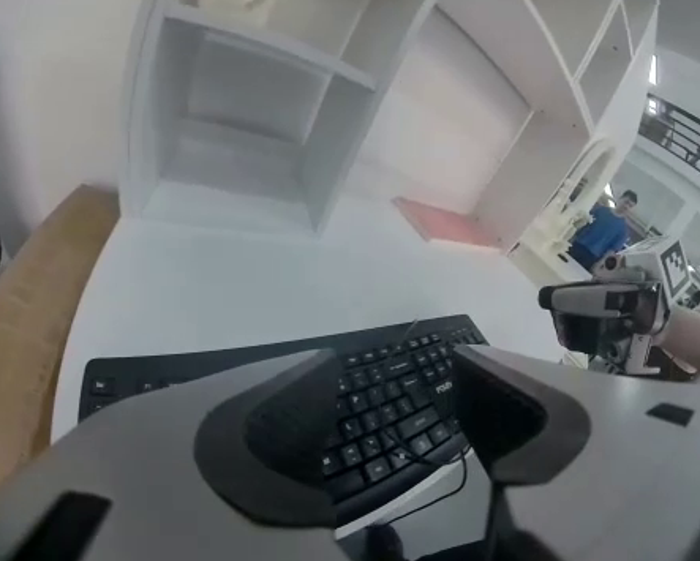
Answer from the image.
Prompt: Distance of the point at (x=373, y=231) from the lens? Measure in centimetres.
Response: 47.9 cm.

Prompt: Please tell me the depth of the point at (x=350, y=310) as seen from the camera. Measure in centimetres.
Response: 31.9 cm.

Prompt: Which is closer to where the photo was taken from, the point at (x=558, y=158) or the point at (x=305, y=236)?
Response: The point at (x=305, y=236).

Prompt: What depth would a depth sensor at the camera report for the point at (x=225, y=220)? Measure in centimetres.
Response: 32.7 cm.

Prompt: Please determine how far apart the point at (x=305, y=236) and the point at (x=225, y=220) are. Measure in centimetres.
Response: 12.2 cm.

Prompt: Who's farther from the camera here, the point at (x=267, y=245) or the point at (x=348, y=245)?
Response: The point at (x=348, y=245).

